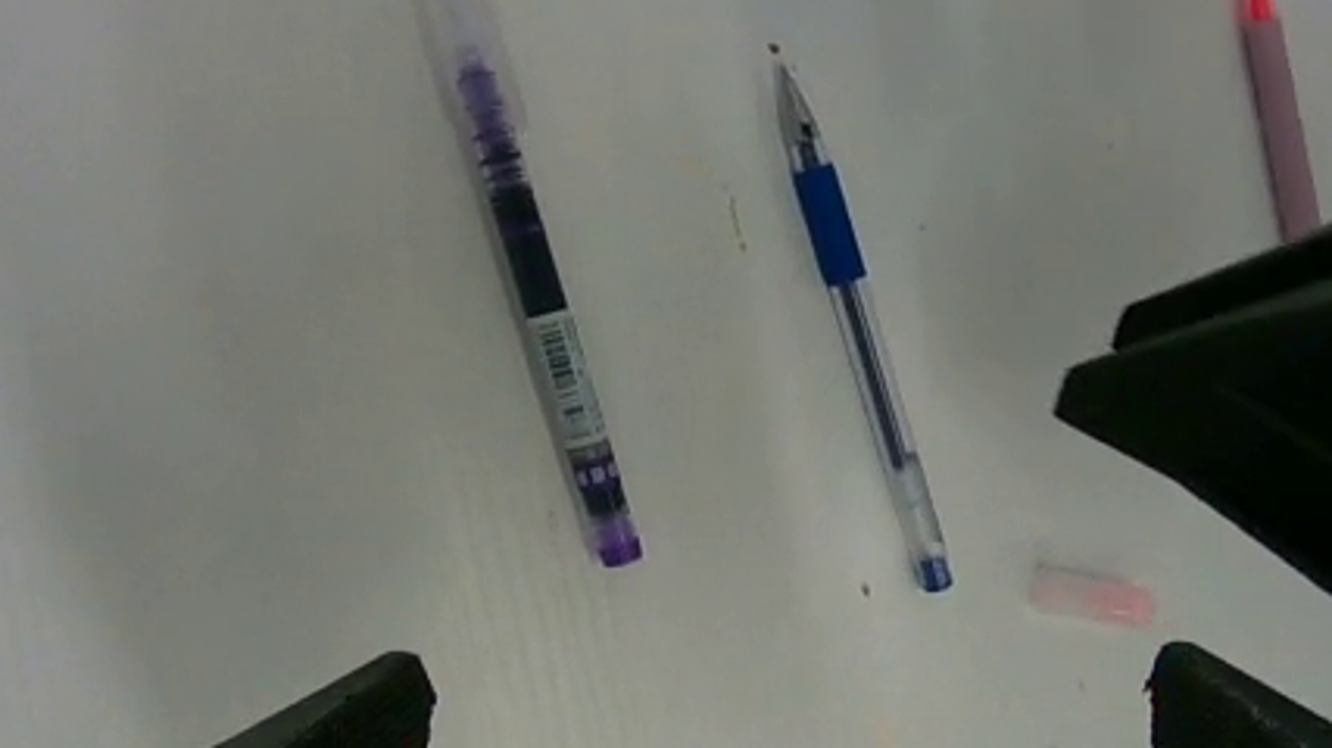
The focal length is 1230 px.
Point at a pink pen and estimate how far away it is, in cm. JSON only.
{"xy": [1293, 191], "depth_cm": 39.3}
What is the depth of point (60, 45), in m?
0.223
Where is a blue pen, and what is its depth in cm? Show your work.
Position in the image: (821, 204)
Endpoints: (776, 46), (937, 590)
Apparent size = √((937 − 776)² + (590 − 46)²) = 567 px
True size ≈ 14.4 cm
Depth = focal length × true size ÷ apparent size = 1230 × 14.4 ÷ 567 = 31.2 cm
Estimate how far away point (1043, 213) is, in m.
0.345
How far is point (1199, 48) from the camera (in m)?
0.376
